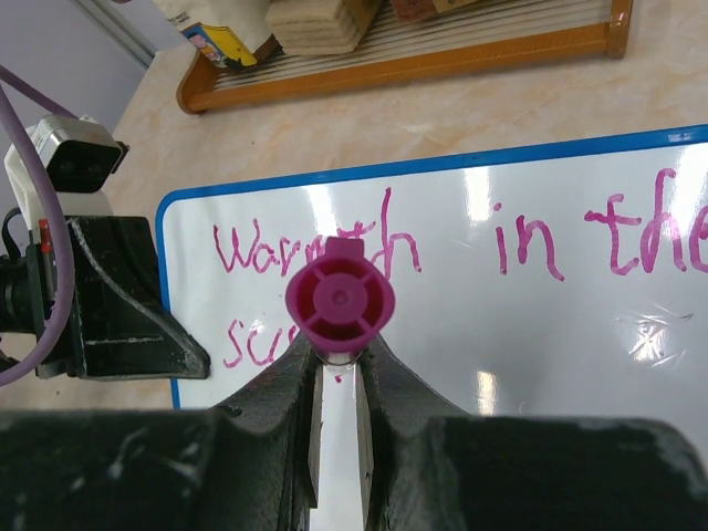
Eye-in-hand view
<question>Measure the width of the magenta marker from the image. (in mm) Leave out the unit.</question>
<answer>18</answer>
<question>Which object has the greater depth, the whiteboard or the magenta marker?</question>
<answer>whiteboard</answer>
